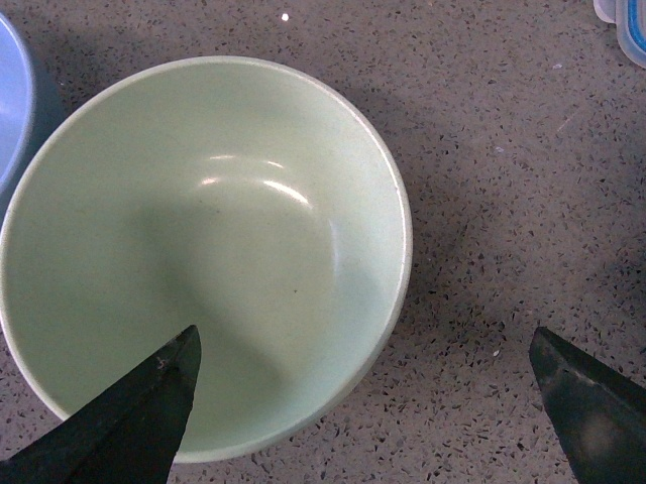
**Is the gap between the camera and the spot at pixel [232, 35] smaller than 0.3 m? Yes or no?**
Yes

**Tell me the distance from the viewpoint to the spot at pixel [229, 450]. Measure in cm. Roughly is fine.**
Approx. 11 cm

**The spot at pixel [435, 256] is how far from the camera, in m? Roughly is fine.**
Approx. 0.18 m

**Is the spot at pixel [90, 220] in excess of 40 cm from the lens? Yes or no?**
No

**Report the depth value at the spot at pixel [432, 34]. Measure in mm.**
Approx. 211 mm

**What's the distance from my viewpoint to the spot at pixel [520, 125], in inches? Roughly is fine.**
Approx. 8 in

